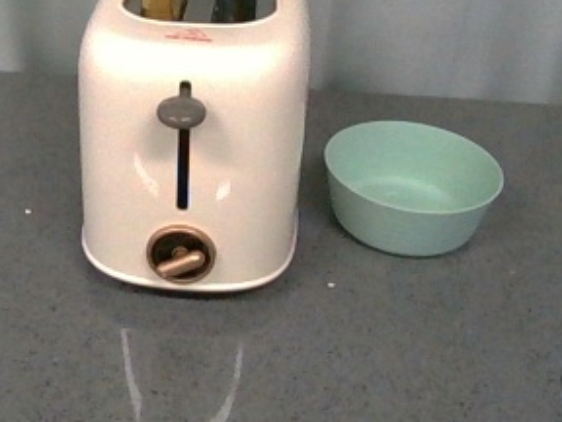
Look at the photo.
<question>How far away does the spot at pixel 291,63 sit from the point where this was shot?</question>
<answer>about 40.4 cm</answer>
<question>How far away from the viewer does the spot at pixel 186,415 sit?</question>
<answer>about 40.2 cm</answer>
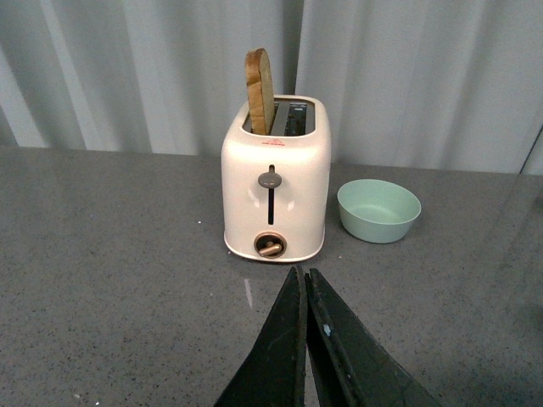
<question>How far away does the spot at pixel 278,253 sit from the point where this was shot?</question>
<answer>about 40.9 cm</answer>
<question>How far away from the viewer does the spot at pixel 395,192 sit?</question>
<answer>about 53.0 cm</answer>
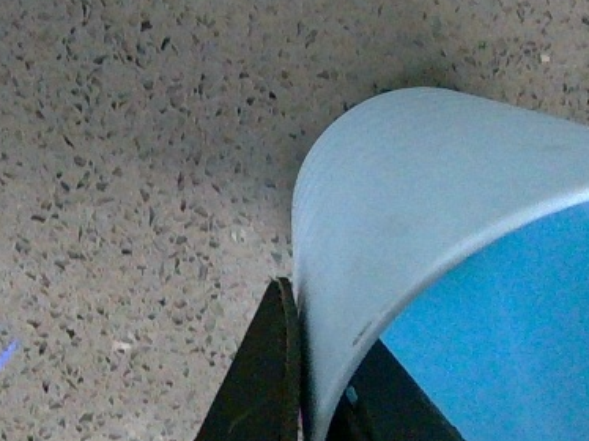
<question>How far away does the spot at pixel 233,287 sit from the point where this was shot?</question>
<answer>about 15.8 cm</answer>
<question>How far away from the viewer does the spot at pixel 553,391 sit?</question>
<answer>about 13.4 cm</answer>
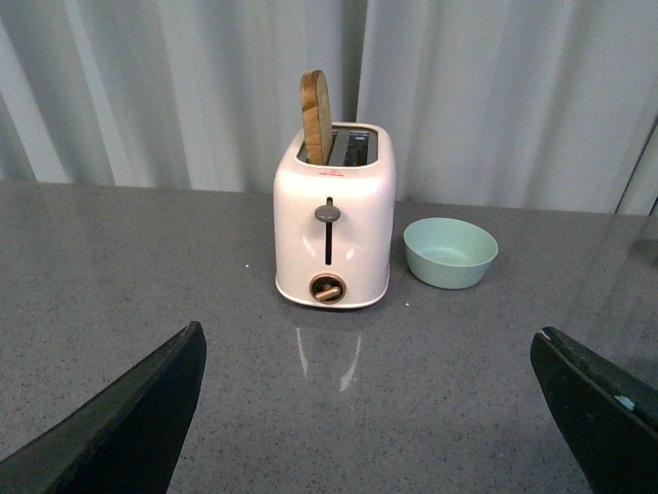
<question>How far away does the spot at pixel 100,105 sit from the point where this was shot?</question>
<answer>about 66.4 cm</answer>
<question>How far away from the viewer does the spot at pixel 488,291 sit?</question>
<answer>about 51.8 cm</answer>
